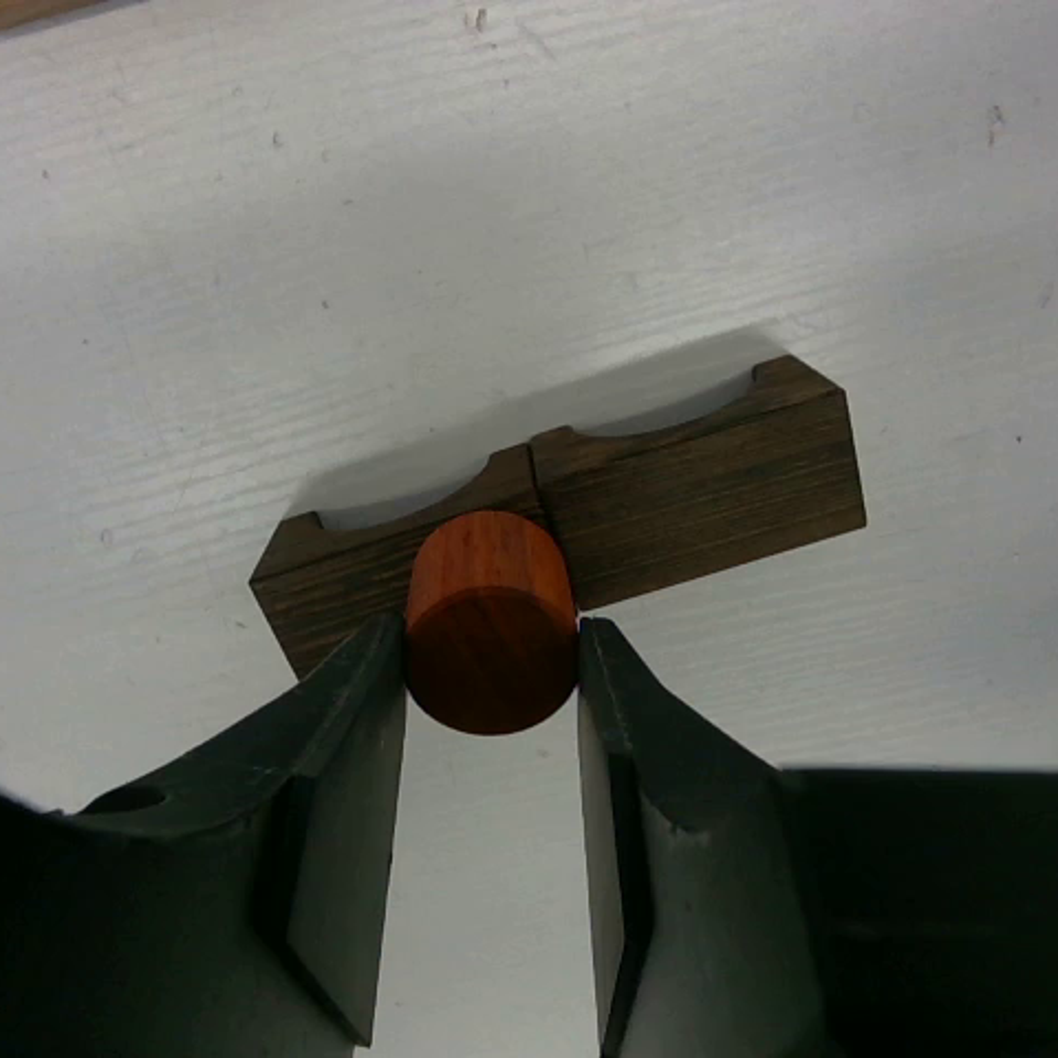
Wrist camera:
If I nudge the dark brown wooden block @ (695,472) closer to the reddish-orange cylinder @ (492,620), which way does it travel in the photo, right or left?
Left.

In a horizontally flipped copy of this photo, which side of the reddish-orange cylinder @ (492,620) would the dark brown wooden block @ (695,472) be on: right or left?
Left.

